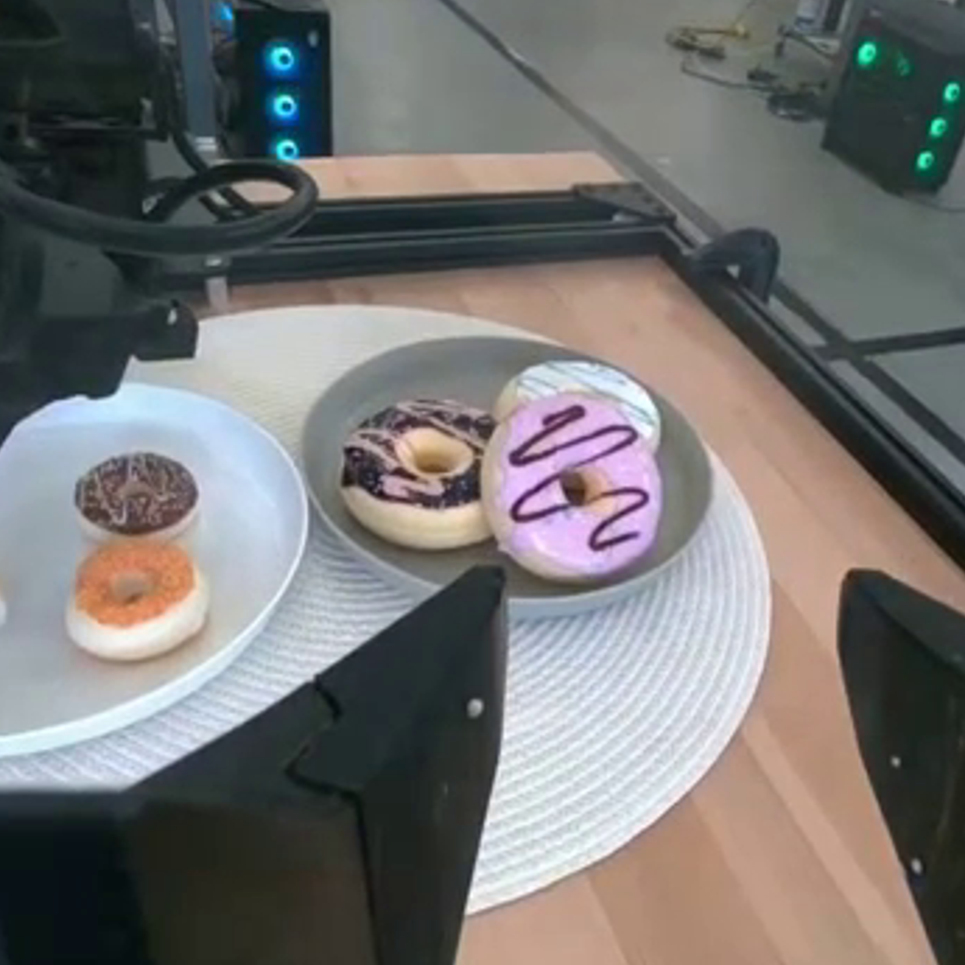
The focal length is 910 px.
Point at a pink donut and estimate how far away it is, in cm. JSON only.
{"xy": [574, 504], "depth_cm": 38.7}
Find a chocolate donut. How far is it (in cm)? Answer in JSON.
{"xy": [138, 488], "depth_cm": 37.5}
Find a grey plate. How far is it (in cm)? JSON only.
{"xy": [457, 367], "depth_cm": 49.0}
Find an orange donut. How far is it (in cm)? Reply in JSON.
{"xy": [138, 605], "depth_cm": 33.1}
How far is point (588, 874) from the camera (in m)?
0.306
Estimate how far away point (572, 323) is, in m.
0.582
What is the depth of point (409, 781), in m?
0.072
